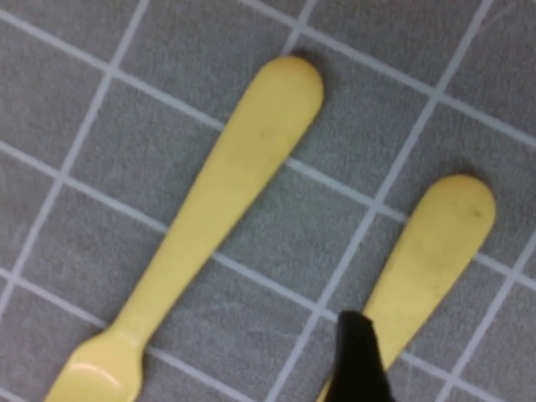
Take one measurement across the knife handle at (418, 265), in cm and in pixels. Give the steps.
Actual span ≈ 2.0 cm
Endpoints: (393, 249), (450, 287)
Span in the image = sqrt((450 - 393)^2 + (287 - 249)^2) = 69 px
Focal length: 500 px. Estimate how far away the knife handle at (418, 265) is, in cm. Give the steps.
Depth = focal length * actual span / span in the image = 500 * 2.0 / 69 = 14.5 cm
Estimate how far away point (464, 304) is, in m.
0.16
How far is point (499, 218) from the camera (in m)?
0.16
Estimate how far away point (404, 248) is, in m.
0.15
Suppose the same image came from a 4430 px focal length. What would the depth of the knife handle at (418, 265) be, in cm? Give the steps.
Depth = focal length * actual span / span in the image = 4430 * 2.0 / 69 = 128.4 cm
